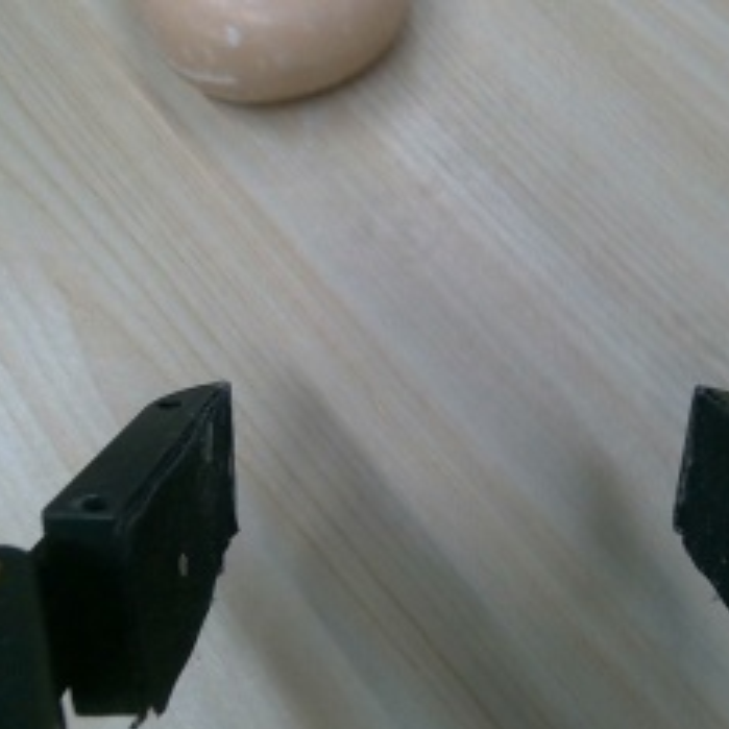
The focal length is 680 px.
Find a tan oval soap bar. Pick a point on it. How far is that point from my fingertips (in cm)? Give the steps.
Where the fingertips would meet: pixel (443, 414), depth ~ 11.2 cm
Tan oval soap bar: pixel (261, 51), depth ~ 12.9 cm
Forward = object depth - fingertip depth = 12.9 - 11.2 = 1.7 cm
Right of the fingertips ~ -3.3 cm
Down from the fingertips ~ -6.8 cm
Straight-line distance = sqrt(forward**2 + right**2 + down**2) = sqrt(1.7**2 + (-3.3)**2 + (-6.8)**2) = 7.7 cm
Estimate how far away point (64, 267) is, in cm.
13.5
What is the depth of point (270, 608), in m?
0.120
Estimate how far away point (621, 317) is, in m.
0.130
